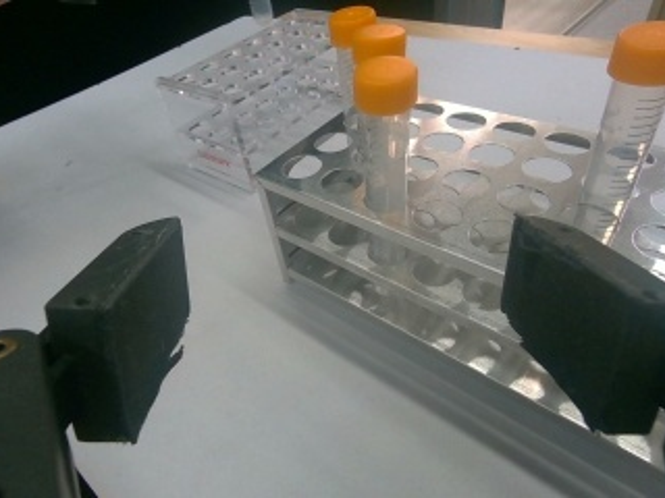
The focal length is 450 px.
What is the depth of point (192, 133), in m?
0.34
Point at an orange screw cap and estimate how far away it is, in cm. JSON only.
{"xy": [379, 38], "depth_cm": 16.8}
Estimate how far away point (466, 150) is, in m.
0.20
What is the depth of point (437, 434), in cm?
18.7
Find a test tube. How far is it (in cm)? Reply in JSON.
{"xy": [655, 52], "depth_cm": 12.6}
